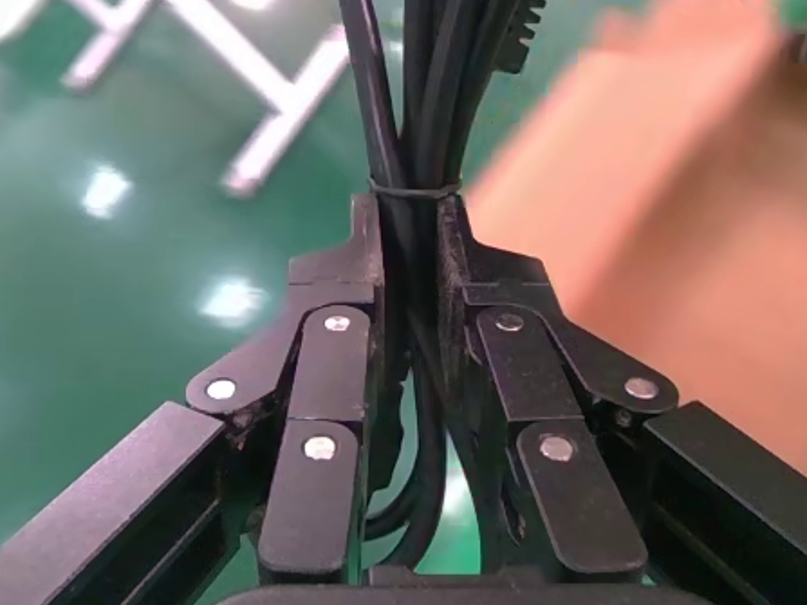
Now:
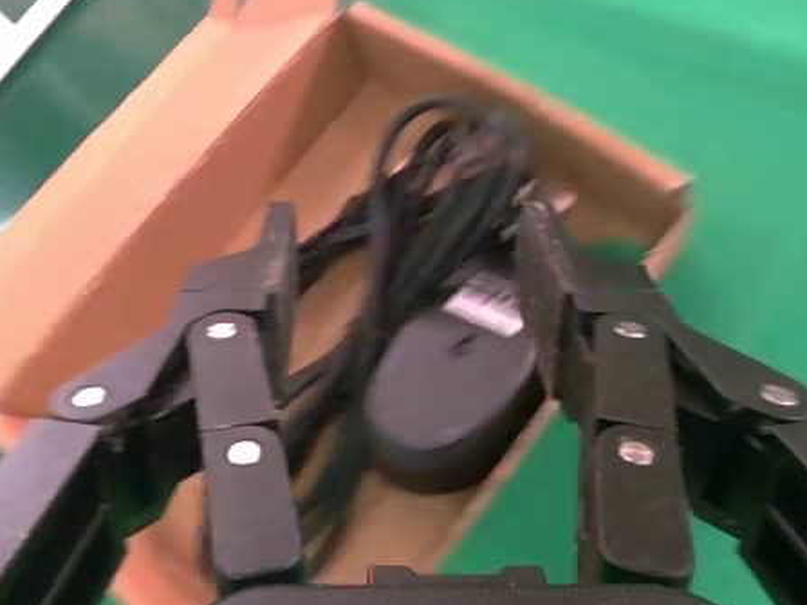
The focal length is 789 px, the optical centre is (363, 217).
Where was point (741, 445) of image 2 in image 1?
on the gripper
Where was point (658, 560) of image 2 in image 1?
on the gripper
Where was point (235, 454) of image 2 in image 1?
on the gripper
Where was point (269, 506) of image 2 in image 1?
on the gripper
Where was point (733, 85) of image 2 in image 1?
out of view
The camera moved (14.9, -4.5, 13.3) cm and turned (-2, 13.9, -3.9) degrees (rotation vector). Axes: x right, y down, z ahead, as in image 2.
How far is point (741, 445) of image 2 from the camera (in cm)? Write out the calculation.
Same point in image 1: it moves with the camera, so can't triangulate
Depth by eye ≈ 10.3 cm
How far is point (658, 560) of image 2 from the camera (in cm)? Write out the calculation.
Same point in image 1: it moves with the camera, so can't triangulate
Depth by eye ≈ 7.7 cm
